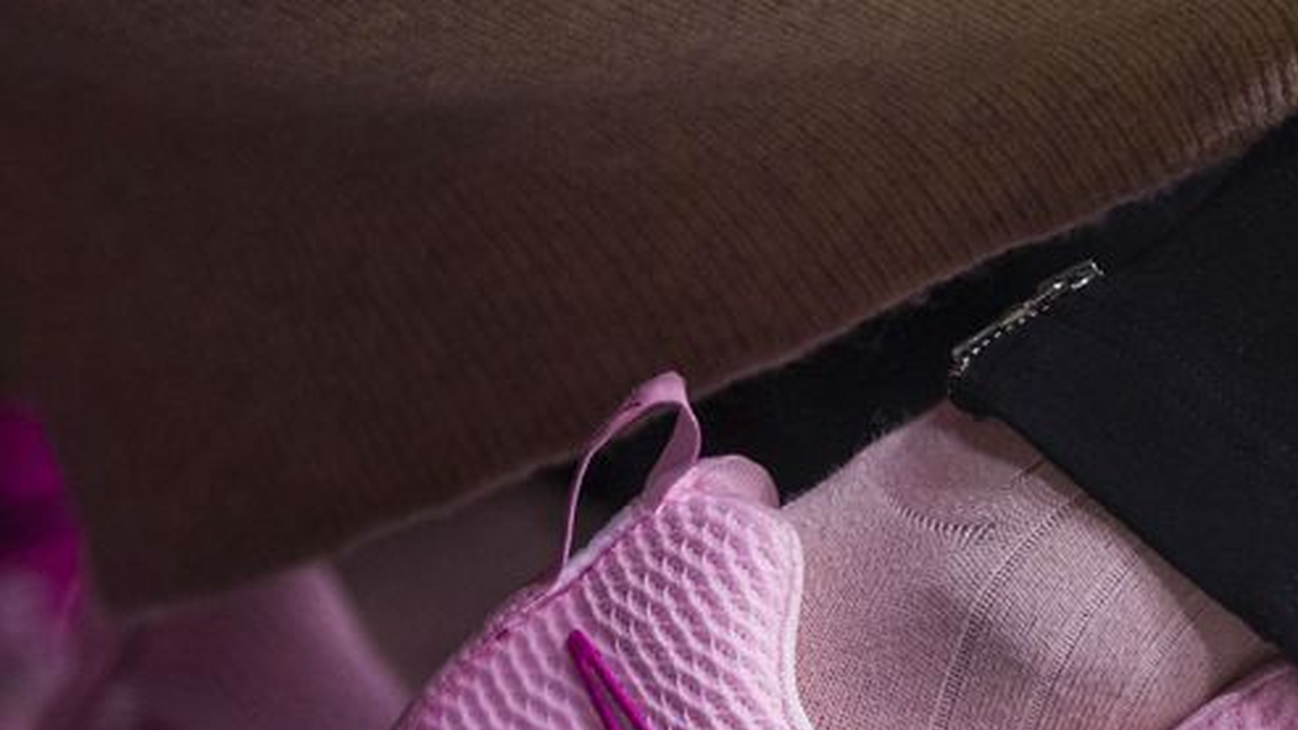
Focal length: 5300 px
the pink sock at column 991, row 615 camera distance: 0.850 metres
